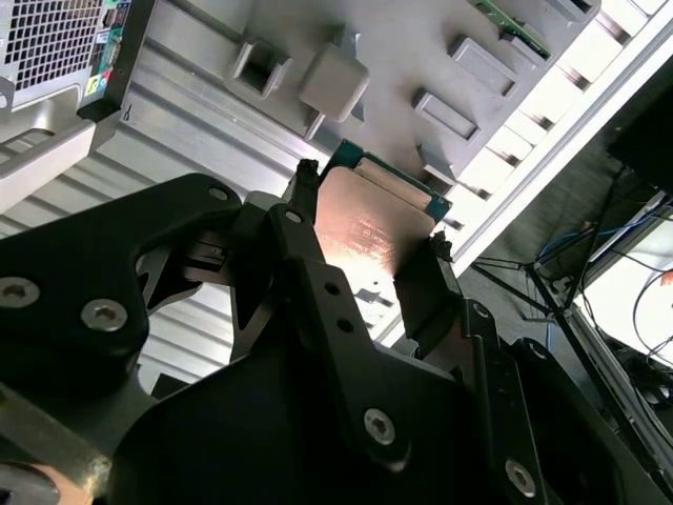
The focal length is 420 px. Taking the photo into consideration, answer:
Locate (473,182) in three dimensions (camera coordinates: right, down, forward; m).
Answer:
(0.130, -0.064, 0.390)

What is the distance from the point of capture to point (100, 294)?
0.215 ft

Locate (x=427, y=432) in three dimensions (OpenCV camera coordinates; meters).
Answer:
(0.016, 0.032, 0.073)

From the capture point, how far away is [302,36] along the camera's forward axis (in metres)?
0.321

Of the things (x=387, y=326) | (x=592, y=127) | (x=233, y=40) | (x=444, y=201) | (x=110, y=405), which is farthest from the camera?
(x=387, y=326)

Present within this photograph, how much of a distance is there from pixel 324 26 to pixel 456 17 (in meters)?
0.100

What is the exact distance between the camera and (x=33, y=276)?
0.063 meters

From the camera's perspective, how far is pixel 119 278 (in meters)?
0.070

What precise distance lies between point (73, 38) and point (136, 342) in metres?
0.275

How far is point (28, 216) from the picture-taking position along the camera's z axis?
0.425 metres

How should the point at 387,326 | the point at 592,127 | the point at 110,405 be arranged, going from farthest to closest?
the point at 387,326 > the point at 592,127 > the point at 110,405

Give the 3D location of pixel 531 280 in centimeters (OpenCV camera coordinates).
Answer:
(65.3, 9.9, 137.9)

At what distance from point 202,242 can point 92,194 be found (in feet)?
1.231

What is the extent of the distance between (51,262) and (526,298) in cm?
125.9

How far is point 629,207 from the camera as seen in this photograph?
1.273m

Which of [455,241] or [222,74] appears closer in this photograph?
[222,74]

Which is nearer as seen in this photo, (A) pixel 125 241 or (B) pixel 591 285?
(A) pixel 125 241

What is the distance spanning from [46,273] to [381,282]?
113 mm

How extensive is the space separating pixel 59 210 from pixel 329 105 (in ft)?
1.143

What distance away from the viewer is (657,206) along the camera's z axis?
3.398 ft

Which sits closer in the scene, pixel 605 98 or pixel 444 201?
pixel 444 201

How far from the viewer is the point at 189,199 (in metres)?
0.097

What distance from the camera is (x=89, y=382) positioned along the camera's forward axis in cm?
6.0
